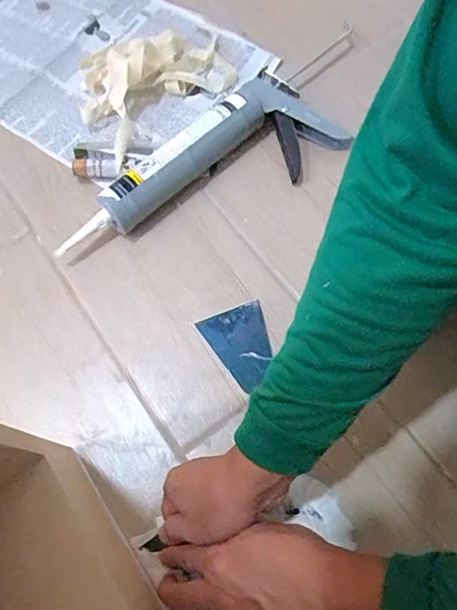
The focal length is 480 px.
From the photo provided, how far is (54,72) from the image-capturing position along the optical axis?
27.18 inches

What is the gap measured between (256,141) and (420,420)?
39.6cm

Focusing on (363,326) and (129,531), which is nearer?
(363,326)

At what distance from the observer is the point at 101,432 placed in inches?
19.54

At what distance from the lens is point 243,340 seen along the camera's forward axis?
0.529 metres

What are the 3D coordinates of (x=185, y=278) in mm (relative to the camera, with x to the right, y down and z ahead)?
(-49, -31, 559)

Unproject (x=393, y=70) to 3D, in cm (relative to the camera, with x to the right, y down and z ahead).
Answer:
(9.7, -13.8, 28.9)

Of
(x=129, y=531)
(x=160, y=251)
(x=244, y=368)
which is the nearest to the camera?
(x=129, y=531)

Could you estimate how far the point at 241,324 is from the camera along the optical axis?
53.7 centimetres

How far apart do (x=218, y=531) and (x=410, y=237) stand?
25.9 cm

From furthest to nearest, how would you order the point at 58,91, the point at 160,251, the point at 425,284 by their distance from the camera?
the point at 58,91
the point at 160,251
the point at 425,284

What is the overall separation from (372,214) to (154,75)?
490 millimetres

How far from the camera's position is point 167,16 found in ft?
2.430

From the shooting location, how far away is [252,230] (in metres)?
0.586

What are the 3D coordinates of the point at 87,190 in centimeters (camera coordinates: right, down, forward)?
(-17.8, -14.5, 61.0)

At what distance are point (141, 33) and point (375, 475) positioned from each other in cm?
67.8

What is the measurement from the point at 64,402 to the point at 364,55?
1.987ft

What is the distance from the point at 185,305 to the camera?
54.7 cm

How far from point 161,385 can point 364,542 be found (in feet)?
0.822

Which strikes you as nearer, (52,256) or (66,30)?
(52,256)

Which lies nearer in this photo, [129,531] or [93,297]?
[129,531]

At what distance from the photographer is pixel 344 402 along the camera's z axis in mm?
345

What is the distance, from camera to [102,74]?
668 millimetres
